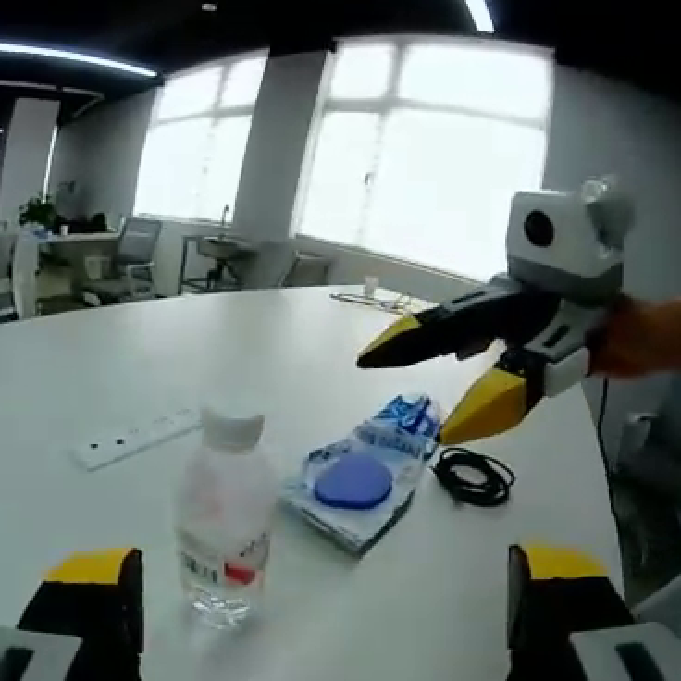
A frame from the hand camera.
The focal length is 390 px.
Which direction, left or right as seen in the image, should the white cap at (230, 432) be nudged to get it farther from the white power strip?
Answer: right
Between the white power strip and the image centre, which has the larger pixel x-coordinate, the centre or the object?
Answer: the centre
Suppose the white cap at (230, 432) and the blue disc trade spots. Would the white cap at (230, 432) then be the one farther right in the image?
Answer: yes
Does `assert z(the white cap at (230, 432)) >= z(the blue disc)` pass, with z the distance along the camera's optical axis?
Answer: no
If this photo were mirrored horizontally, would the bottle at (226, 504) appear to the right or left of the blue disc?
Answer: right
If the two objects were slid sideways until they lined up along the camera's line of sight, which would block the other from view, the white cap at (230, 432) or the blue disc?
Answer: the white cap
